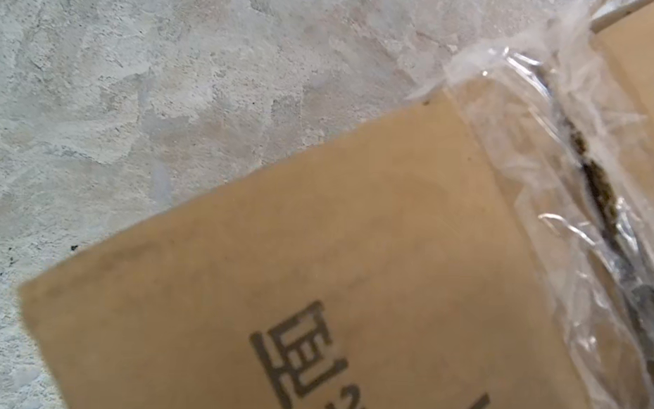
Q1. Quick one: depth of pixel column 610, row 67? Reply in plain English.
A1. Pixel column 610, row 67 is at a depth of 11.7 cm.

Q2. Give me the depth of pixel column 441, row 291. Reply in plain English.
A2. The image puts pixel column 441, row 291 at a depth of 8.5 cm.

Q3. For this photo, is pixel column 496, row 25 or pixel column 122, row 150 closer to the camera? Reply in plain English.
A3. Out of pixel column 496, row 25 and pixel column 122, row 150, closest to the camera is pixel column 122, row 150.

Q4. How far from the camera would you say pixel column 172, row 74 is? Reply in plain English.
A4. Pixel column 172, row 74 appears at a camera distance of 26.9 cm.

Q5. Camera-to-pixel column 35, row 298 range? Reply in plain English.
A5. The depth of pixel column 35, row 298 is 7.2 cm.

